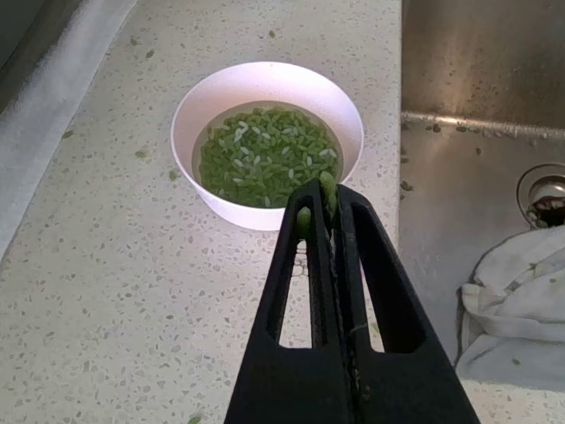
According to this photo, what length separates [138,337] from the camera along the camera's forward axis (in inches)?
12.03

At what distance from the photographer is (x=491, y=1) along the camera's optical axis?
48.3 centimetres

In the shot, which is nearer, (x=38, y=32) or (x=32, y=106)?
(x=38, y=32)

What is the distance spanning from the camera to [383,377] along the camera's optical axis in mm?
74

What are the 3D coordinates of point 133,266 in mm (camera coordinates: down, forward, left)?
(36, 324, 98)

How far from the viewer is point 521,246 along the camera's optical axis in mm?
523

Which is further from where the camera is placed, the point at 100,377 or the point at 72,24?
the point at 72,24

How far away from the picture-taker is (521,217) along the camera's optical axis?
1.833ft

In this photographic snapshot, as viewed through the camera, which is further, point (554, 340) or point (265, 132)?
point (554, 340)

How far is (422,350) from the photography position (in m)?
0.078

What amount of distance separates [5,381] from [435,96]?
51.3 cm

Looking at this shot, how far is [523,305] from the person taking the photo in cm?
49.0

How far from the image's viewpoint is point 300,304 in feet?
1.008

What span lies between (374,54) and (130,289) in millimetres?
263

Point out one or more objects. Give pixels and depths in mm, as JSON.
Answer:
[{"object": "counter", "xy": [94, 290], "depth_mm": 318}, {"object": "bowl", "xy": [266, 155], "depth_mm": 321}, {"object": "sink", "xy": [558, 81], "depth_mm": 549}]

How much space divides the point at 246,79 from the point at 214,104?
2.6cm

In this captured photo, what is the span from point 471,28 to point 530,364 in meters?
0.340

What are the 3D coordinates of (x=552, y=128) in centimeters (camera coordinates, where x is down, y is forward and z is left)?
(-10.2, 60.4, -33.1)
